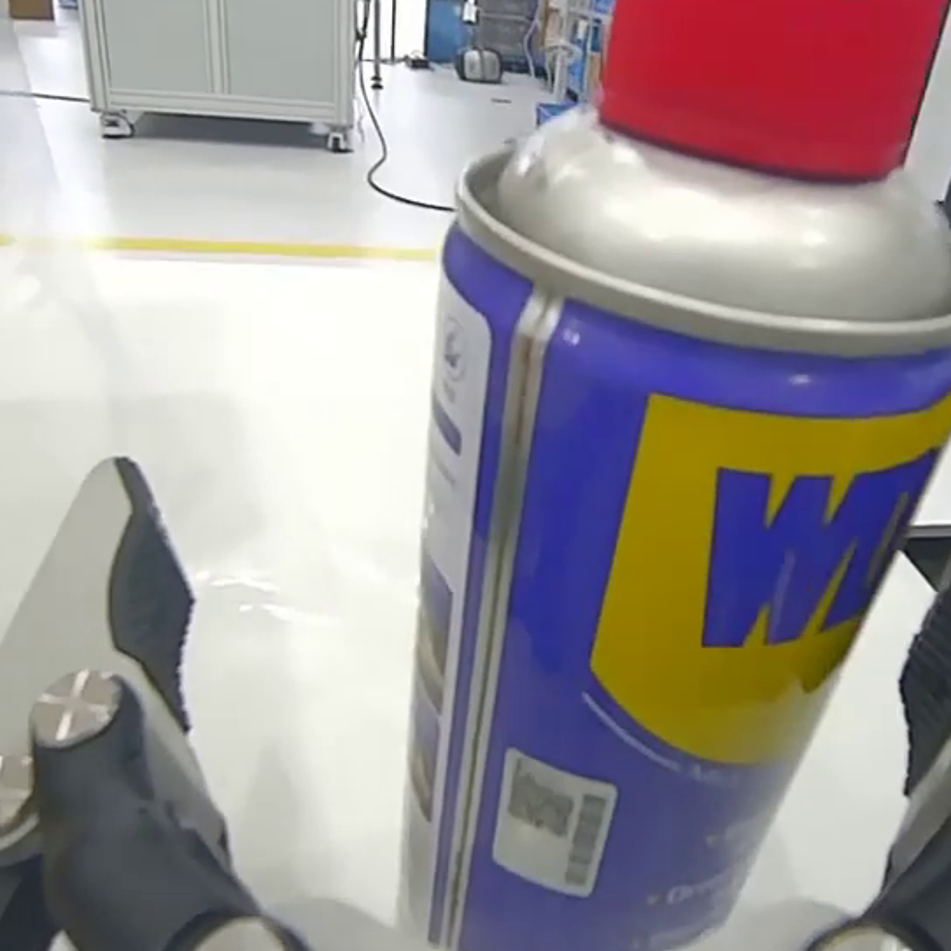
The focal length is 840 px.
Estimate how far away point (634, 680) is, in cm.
9.9
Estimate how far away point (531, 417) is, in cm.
8.7
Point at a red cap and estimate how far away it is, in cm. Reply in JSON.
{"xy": [776, 25], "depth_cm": 7.8}
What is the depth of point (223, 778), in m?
0.198
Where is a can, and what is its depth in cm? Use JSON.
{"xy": [706, 372], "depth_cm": 8.2}
